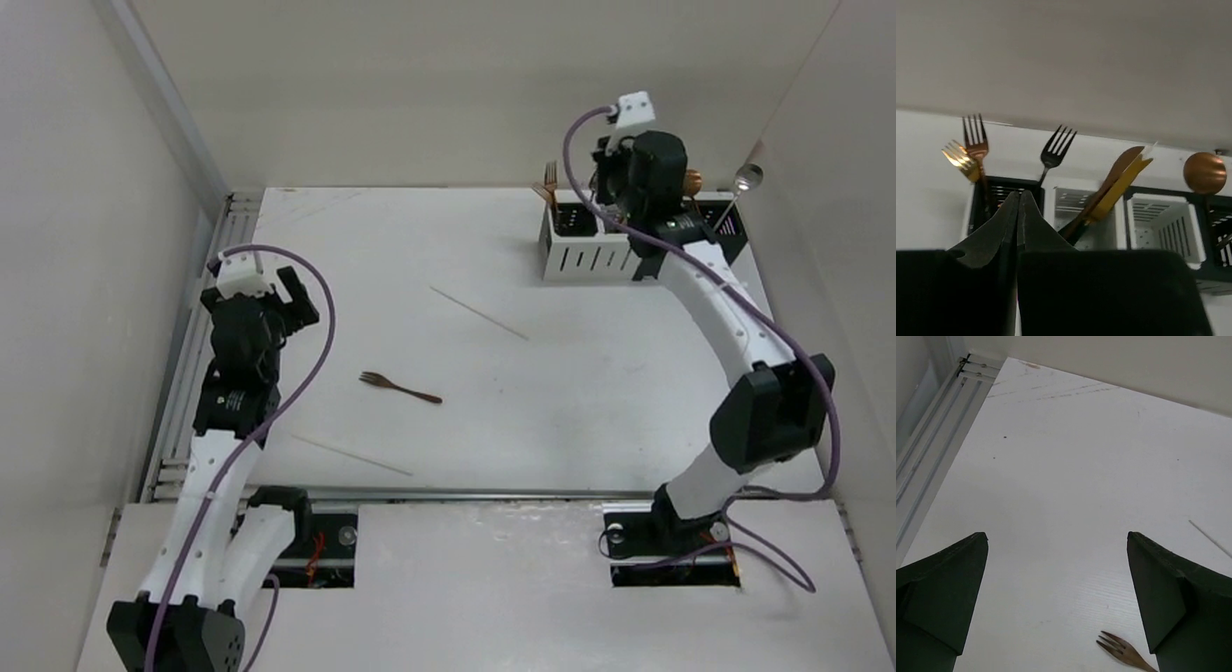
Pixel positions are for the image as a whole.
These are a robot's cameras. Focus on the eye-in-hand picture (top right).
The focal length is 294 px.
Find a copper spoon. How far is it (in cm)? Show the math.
Location: (1205, 173)
Edge pixels: (1192, 190), (1225, 169)
Span in pixels = sqrt((1225 - 1192)^2 + (190 - 169)^2) = 39 px
Real span: about 4.3 cm
Depth = focal length * real span / span in pixels = 294 * 4.3 / 39 = 32.4 cm
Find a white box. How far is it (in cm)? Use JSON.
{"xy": [1074, 202], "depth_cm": 39.2}
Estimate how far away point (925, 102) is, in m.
0.528
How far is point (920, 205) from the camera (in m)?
0.467
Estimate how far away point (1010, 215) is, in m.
0.107
